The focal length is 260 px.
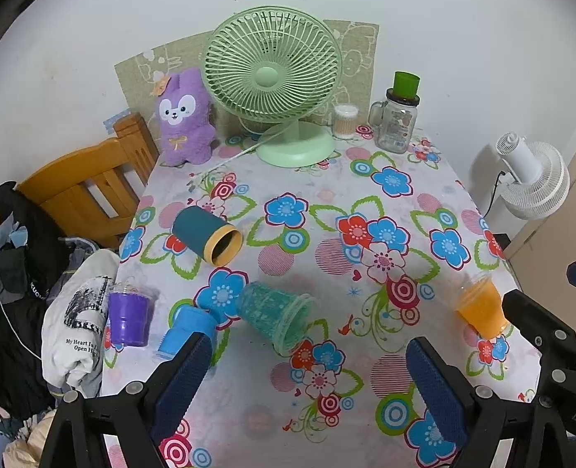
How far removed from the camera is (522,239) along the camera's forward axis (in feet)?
3.199

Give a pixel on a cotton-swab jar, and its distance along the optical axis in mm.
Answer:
(344, 120), 531 mm

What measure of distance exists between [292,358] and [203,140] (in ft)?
1.544

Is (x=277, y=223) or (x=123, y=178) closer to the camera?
(x=277, y=223)

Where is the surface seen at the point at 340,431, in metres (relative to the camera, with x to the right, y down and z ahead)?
(0.058, 0.229, 0.227)

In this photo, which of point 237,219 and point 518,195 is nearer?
point 237,219

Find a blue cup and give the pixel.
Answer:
(186, 334)

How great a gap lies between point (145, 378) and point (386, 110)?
2.129 feet

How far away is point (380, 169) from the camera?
49.6cm

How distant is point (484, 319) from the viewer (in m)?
0.249

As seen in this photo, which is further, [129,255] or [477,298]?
[129,255]

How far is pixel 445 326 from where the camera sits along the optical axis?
29.0cm

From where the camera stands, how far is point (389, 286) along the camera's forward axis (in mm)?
338

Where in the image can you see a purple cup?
(128,317)

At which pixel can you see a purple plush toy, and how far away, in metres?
[184,118], 0.474 metres

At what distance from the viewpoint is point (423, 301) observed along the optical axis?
0.318m

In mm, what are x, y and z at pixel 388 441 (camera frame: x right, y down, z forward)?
(117, 245, 210)

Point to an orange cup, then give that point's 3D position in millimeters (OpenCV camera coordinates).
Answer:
(481, 305), at (251, 86, 251)

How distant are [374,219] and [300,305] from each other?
0.227 meters

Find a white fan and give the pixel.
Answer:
(531, 174)

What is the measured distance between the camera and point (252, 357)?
0.294 metres

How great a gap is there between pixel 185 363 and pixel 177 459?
28.4cm

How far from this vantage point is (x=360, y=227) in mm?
406
